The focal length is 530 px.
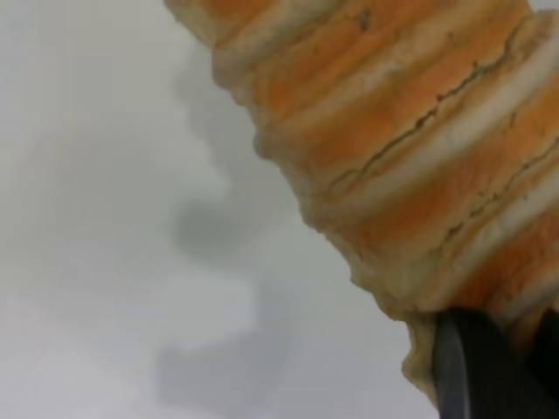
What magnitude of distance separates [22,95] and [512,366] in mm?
247

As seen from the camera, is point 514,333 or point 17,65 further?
point 17,65

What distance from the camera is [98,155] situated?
25.7 cm

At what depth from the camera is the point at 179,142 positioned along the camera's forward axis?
0.26 meters

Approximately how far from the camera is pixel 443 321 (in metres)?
0.12

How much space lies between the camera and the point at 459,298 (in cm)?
11.6

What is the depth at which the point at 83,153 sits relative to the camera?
0.842 feet

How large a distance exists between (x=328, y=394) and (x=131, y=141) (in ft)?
0.50

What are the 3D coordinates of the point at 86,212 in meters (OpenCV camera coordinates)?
(-0.094, -0.002, 0.255)

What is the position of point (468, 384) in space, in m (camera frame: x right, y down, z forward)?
(0.031, 0.028, 0.091)

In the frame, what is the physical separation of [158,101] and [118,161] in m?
0.04

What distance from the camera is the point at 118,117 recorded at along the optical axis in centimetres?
25.8

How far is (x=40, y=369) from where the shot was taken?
0.823ft

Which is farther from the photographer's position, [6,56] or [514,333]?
[6,56]

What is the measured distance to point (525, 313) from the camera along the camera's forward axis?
111 millimetres

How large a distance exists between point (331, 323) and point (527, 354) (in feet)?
0.50

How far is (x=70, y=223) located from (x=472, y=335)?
8.02 inches

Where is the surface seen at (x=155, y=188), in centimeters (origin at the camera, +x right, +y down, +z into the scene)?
(-6.1, -1.3, 25.3)

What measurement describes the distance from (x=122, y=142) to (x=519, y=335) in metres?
0.20

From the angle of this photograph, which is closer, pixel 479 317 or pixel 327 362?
pixel 479 317

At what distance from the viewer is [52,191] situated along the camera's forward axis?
25.5 centimetres
